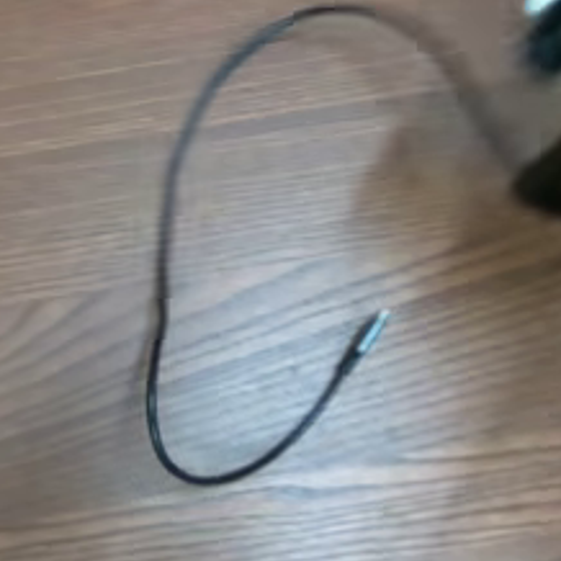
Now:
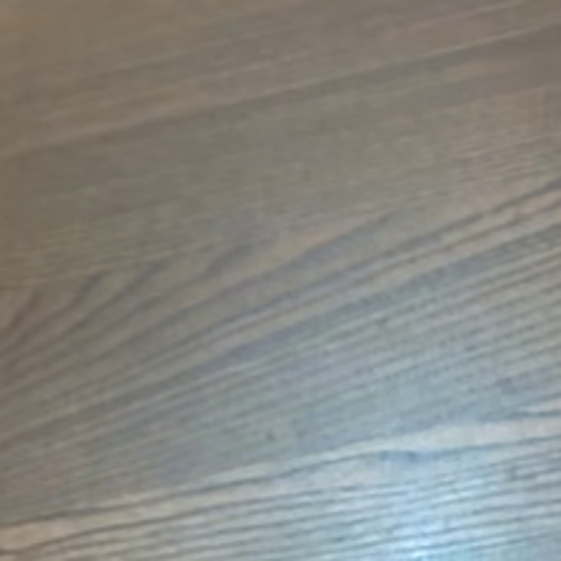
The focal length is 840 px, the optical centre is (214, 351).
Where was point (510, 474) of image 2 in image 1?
[386, 511]
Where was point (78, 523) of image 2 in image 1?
[18, 537]
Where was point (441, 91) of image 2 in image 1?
[368, 141]
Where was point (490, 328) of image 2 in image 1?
[384, 381]
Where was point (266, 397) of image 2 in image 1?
[187, 432]
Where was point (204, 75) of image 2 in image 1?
[147, 97]
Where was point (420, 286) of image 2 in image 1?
[329, 337]
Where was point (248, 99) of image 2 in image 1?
[188, 128]
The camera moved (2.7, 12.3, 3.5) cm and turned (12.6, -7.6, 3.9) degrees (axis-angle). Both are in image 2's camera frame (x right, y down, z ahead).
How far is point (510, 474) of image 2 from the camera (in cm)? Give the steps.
Match in image 1: (386, 511)
Lens distortion: small
Corrected for the turn = (386, 511) rotated by (-12.6, 7.6, -3.9) degrees = (542, 707)
Shift in y = 707 - 474 = 233 px
Pixels from centre = 707 - 351 = 356 px
Depth = (focal length · move down - pixels from centre · move ahead) / shift = (840 · 12.3 - 356 · 3.5) / 233 = (10332 - 1246) / 233 = 9086 / 233 = 39.0 cm
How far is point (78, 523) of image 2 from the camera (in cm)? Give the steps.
Match in image 1: (18, 537)
Lens distortion: small
Corrected for the turn = (18, 537) rotated by (-12.6, 7.6, -3.9) degrees = (143, 748)
Shift in y = 748 - 523 = 225 px
Pixels from centre = 748 - 351 = 397 px
Depth = (focal length · move down - pixels from centre · move ahead) / shift = (840 · 12.3 - 397 · 3.5) / 225 = (10332 - 1389.5) / 225 = 8942.5 / 225 = 39.7 cm
